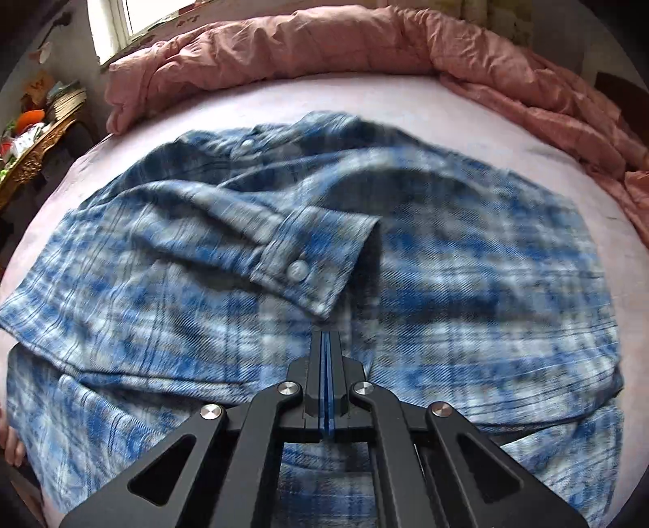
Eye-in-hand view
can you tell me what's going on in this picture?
a black two-jaw gripper is over a blue and white plaid shirt lying on a pale pink surface, with a bunched-up pink cover behind it and a cluttered little table off to the left.
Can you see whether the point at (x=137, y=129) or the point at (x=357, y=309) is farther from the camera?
the point at (x=137, y=129)
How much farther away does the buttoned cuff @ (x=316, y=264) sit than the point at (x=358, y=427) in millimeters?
68 mm
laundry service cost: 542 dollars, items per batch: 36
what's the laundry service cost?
542 dollars
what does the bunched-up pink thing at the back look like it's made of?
soft fabric
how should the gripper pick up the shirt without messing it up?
pinch a fabric edge gently and lift slowly
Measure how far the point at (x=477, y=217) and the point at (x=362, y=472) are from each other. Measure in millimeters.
176 mm
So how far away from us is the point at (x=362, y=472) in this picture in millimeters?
85 mm
